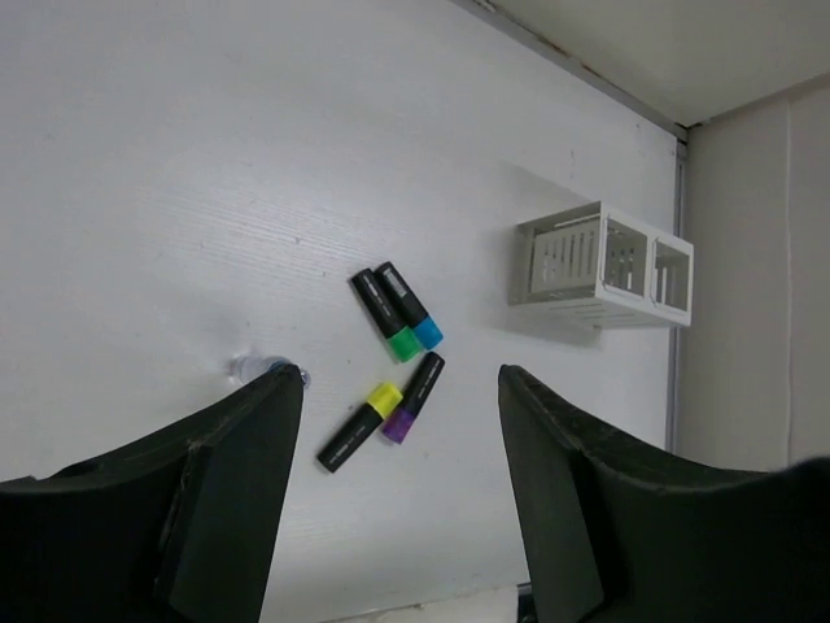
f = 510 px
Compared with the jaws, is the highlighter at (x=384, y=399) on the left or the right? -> Left.
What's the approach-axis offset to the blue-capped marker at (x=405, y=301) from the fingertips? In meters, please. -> ~0.270 m.
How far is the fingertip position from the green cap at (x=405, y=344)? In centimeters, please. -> ~38.4 cm.
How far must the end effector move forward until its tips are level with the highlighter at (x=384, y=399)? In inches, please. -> ~7.2 in.
